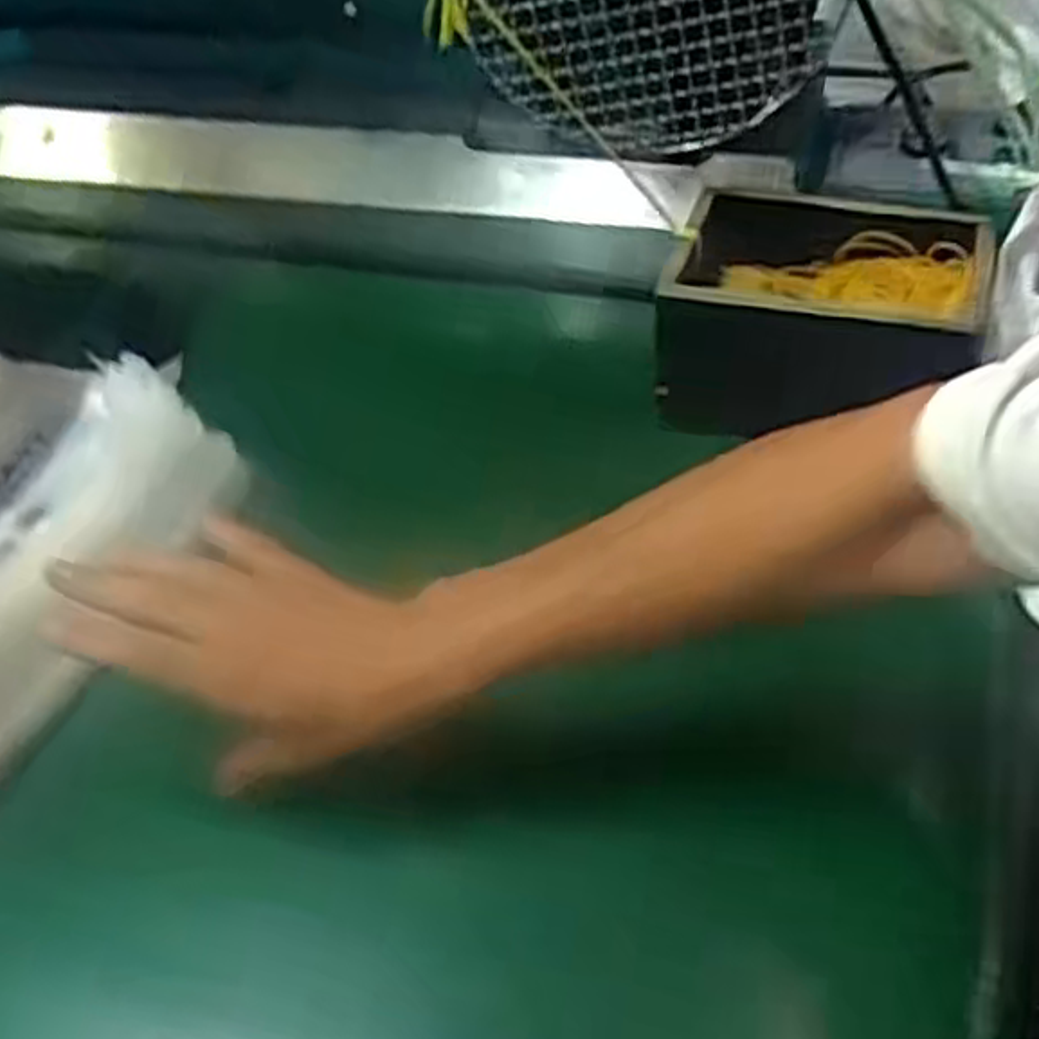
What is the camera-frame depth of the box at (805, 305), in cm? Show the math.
Opposite edges: (655, 314), (986, 314)
Physical size across the line of sight ~ 19.7 cm
Size in pixels = 986 - 655 = 331 px
Focal length ~ 1150 px
Distance = focal length * physical size / size in pixels = 1150 * 19.7 / 331 = 68.4 cm
